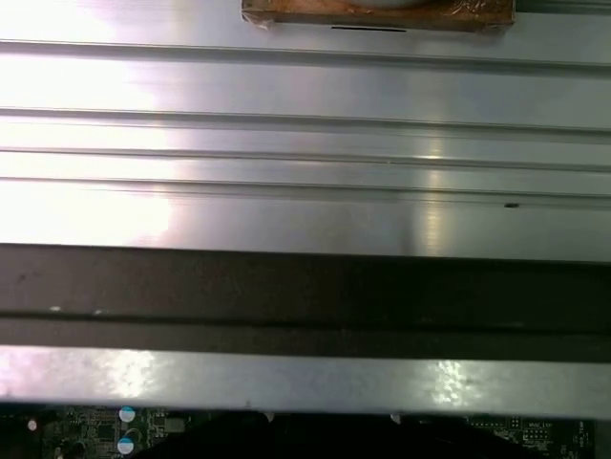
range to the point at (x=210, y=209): 22.6 centimeters
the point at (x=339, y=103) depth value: 22.2 centimeters
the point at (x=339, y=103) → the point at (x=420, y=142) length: 5.3 centimeters
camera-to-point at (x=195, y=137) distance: 22.2 centimeters
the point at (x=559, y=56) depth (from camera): 22.3 centimeters
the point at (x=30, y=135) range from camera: 21.9 centimeters
